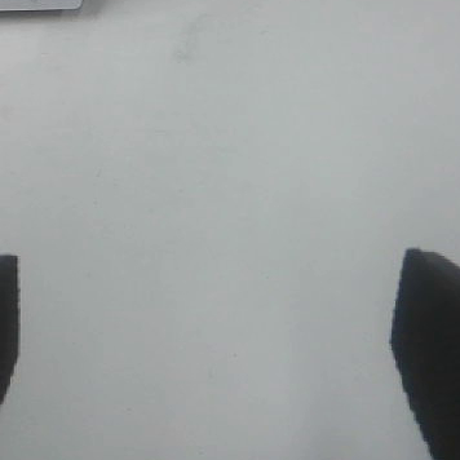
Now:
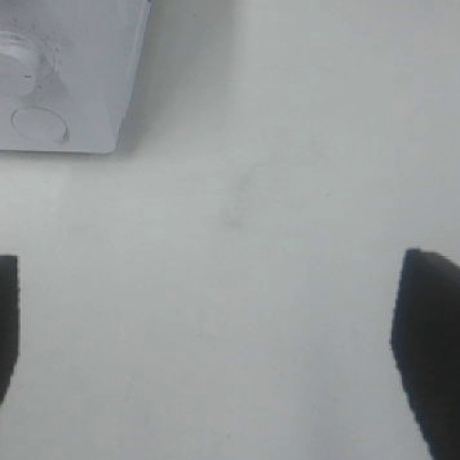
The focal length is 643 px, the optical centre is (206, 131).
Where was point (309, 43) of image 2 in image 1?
out of view
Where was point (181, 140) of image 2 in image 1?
[138, 3]
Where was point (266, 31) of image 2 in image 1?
out of view
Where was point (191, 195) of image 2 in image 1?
[148, 41]
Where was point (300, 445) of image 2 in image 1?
[238, 197]
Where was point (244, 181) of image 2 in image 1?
[193, 29]
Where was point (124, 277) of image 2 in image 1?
[93, 99]
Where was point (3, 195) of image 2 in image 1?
out of view
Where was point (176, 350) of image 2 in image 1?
[138, 144]
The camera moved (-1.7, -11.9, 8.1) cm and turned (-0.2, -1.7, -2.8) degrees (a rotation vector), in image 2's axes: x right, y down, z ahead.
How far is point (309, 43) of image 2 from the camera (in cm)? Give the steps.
Same point in image 1: out of view, so can't triangulate
Depth by eye ≈ 52.4 cm
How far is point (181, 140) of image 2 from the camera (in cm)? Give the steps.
Same point in image 1: (138, 3)
Lens distortion: small
With the camera's turn undone = (138, 3) rotated by (0.2, 1.7, 2.8) degrees = (164, -2)
Parallax in y = -2 − 140 = -142 px
Pixels from centre = -2 − 131 = -133 px
Depth = (focal length × move down − pixels from centre × move ahead) / parallax = (643 × (-11.9) − (-133) × 8.1) / (-142) = (-7651.7 − (-1077.3)) / (-142) = -6574.4 / (-142) = 46.3 cm
